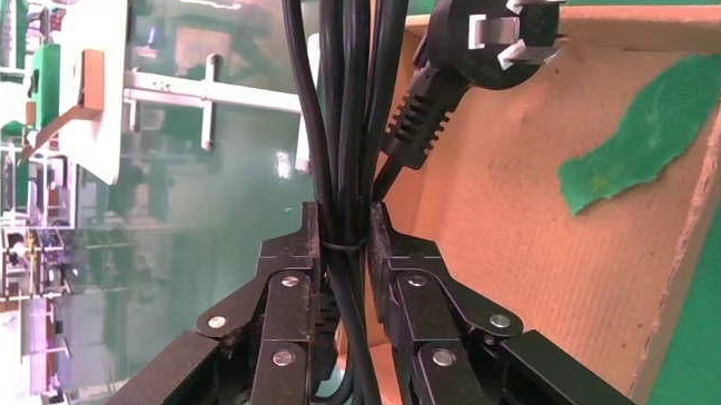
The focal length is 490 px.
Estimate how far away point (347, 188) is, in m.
0.151
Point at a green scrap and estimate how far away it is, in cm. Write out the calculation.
Pixel: (645, 131)
Edge pixels: (626, 108), (675, 159)
Apparent size = √((675 - 626)² + (159 - 108)²) = 71 px
Physical size ≈ 3.4 cm
Depth = focal length × physical size / apparent size = 490 × 3.4 / 71 = 23.5 cm
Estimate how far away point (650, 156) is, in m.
0.238
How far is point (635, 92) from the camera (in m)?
0.243
